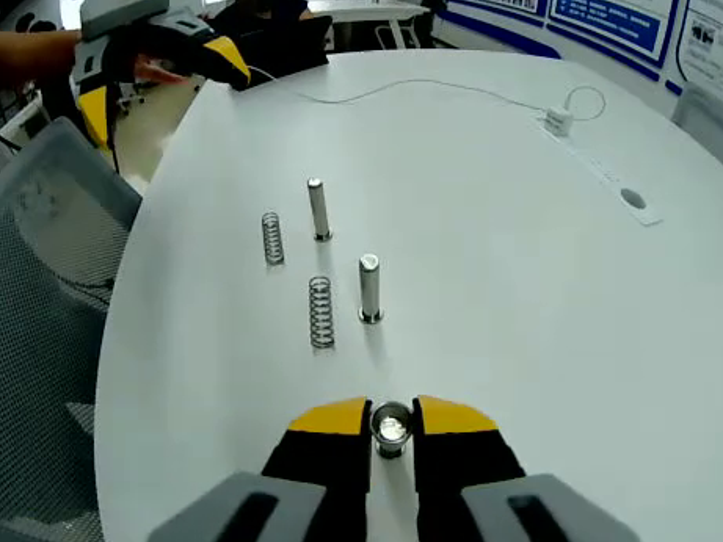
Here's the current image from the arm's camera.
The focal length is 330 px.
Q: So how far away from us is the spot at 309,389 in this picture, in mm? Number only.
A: 199
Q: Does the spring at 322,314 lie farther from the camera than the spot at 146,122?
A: No.
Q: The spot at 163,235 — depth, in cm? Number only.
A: 29.6
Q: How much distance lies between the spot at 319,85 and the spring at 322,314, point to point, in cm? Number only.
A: 48.7
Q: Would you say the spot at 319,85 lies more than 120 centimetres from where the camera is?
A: No.
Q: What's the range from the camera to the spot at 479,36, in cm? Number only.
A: 284.8
